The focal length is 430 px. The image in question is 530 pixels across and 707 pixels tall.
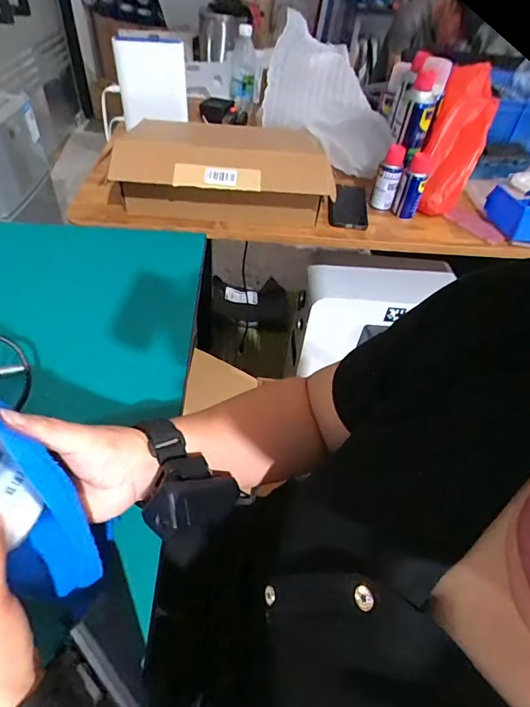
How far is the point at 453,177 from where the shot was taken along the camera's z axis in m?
0.86

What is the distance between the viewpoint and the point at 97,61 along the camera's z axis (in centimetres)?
218.4

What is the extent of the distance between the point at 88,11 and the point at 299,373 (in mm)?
2059

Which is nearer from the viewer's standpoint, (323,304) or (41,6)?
(323,304)

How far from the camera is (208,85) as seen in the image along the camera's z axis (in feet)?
5.76

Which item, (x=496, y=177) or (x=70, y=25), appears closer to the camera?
(x=496, y=177)

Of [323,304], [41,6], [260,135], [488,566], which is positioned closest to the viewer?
[488,566]

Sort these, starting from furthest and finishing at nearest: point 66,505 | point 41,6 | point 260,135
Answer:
1. point 41,6
2. point 260,135
3. point 66,505

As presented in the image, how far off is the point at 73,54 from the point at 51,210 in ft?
4.52

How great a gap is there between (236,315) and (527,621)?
1.46m

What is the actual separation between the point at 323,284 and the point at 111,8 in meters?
1.81

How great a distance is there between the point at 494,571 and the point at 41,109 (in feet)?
9.17

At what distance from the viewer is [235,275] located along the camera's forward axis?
189.0 centimetres

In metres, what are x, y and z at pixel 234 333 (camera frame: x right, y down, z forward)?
(-0.114, -0.076, 1.605)

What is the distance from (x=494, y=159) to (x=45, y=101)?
2.29 meters

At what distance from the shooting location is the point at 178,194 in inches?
29.52

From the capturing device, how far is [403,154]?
0.84m

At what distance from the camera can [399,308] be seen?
96.6cm

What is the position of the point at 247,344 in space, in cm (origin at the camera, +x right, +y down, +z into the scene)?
(-6.6, -3.6, 161.9)

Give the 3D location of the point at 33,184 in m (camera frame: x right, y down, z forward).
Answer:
(-0.658, -0.481, 1.220)

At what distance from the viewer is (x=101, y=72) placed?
2230 millimetres

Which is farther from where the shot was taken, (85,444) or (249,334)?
(249,334)

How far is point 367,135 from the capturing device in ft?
3.10
